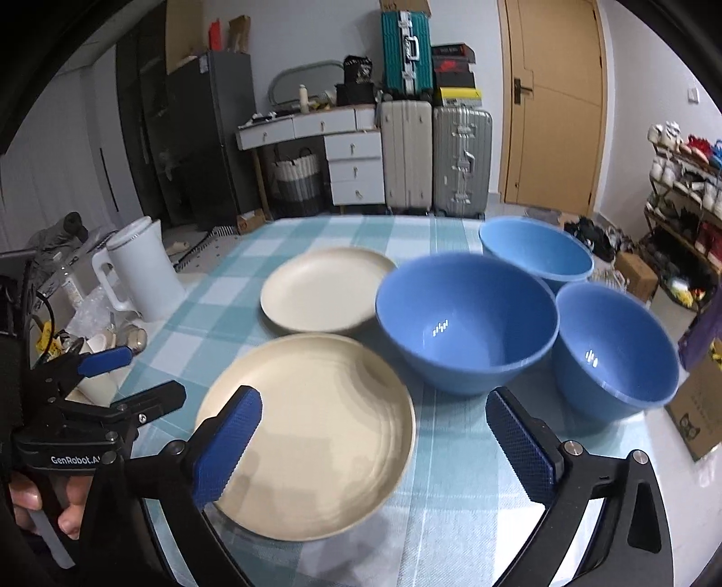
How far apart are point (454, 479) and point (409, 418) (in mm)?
66

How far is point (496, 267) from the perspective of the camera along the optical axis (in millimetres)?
266

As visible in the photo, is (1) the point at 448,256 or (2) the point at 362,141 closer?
(1) the point at 448,256

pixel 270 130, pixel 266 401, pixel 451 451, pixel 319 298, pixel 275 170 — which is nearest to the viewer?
pixel 451 451

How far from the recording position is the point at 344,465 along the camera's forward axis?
195 millimetres

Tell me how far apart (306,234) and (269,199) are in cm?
159.1

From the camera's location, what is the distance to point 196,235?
1.784 m

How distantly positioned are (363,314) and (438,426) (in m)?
0.169

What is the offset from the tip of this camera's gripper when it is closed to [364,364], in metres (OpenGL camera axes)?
(-0.010, -0.012, -0.123)

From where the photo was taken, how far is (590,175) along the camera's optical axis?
1522mm

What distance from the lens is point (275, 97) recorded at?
148.2 cm

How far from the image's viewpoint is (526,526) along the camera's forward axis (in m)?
0.142

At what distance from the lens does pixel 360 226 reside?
0.558m

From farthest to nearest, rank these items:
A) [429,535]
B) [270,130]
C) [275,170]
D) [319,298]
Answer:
[275,170] > [270,130] > [319,298] > [429,535]

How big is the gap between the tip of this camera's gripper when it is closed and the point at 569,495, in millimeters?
98

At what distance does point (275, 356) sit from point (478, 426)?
0.690 feet

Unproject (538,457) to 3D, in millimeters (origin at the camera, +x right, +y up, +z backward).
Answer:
(49, -43, -63)

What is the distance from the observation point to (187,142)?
1.335m

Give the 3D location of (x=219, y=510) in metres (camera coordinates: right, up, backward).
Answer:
(-0.132, -0.170, -0.162)

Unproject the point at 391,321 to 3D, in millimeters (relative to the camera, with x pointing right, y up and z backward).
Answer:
(15, -8, -251)

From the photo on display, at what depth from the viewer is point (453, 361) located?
0.266 m

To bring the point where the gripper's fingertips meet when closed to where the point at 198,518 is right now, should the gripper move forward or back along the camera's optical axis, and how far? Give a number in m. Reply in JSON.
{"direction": "back", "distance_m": 0.090}

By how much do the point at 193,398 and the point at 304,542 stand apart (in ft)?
0.651

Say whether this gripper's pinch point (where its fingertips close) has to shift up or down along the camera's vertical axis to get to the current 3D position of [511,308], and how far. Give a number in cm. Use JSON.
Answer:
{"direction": "up", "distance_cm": 4.0}

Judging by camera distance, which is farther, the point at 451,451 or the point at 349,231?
the point at 349,231

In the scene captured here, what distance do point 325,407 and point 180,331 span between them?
275 mm

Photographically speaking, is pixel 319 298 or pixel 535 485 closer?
pixel 535 485
